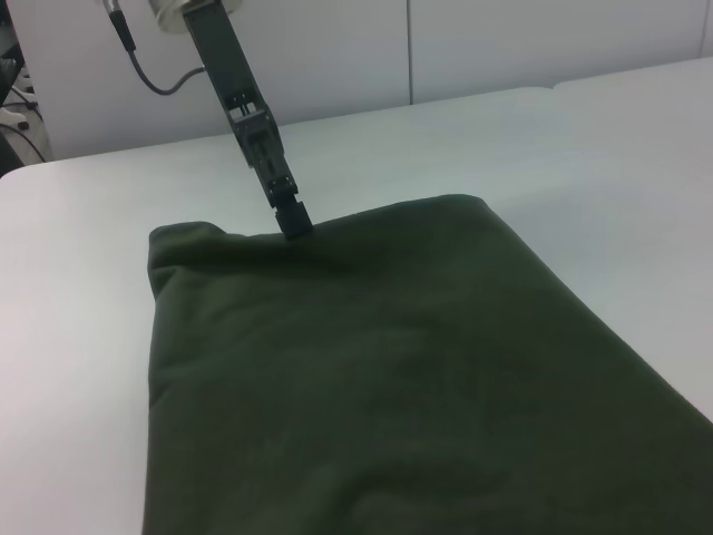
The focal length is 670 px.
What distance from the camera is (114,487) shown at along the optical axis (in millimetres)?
306

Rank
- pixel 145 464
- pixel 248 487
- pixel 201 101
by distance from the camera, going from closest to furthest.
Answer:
pixel 248 487, pixel 145 464, pixel 201 101

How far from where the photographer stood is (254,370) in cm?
34.8

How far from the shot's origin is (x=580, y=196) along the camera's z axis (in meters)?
0.533

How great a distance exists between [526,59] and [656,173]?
33.8cm

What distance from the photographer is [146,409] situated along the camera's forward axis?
35.2 centimetres

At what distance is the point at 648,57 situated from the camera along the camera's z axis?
886 millimetres

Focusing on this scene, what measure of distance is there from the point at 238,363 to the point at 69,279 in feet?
0.647

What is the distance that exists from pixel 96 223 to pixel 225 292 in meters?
0.205

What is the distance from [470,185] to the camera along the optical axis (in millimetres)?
572

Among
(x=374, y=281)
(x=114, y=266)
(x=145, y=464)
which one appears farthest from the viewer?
(x=114, y=266)

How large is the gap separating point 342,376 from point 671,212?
295mm

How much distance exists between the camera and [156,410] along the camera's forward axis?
32.9 cm

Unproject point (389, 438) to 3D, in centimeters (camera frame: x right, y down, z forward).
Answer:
(1.2, 7.5, 30.0)

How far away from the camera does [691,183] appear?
537 mm

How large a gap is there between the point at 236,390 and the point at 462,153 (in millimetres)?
387

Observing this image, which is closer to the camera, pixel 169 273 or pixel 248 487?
pixel 248 487

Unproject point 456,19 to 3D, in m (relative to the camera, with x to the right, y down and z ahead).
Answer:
(0.110, -0.294, 0.796)

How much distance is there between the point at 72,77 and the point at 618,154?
55.1 centimetres

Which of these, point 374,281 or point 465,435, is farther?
point 374,281

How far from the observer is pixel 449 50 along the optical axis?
2.662 feet

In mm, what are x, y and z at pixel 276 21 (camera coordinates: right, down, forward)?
(-94, -273, 747)
